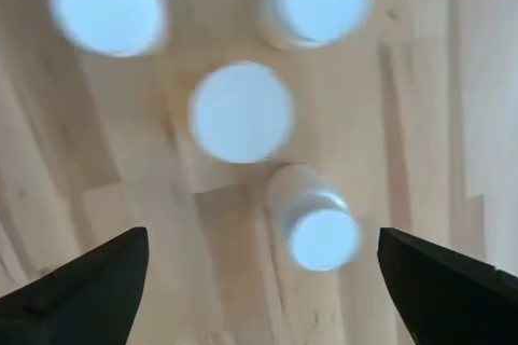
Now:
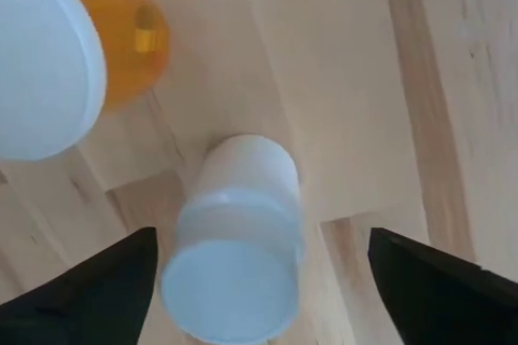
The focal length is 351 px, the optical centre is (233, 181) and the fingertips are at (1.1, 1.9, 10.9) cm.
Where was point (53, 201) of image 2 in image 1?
[152, 199]
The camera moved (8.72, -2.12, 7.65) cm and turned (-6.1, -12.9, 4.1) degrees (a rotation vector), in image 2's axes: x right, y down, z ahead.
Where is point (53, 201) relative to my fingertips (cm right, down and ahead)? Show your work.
Match in image 1: (152, 199)
Lens distortion: small
Corrected for the turn = (152, 199) rotated by (6.1, 12.9, -4.1) degrees = (233, 164)
Shift in x = 233 - 53 = 180 px
Pixels from centre = 233 - 233 = 0 px
Depth = (focal length × move right - pixels from centre × move ahead) / shift = (351 × 8.72 - 0 × 7.65) / 180 = (3060.72 - 0) / 180 = 3060.72 / 180 = 17.0 cm
Right of the camera = (x - centre x) × depth / focal length = (53 - 233) × 17.0 / 351 = -8.7 cm
Down from the camera = (y - centre y) × depth / focal length = (201 - 181) × 17.0 / 351 = 1.0 cm
Offset = (right, down, depth) - fingertips = (-8.7, 1.0, 17.0) - (1.1, 1.9, 10.9) = (-9.8, -0.9, 6.1) cm
If I closed now, would that point be between the fingertips? no
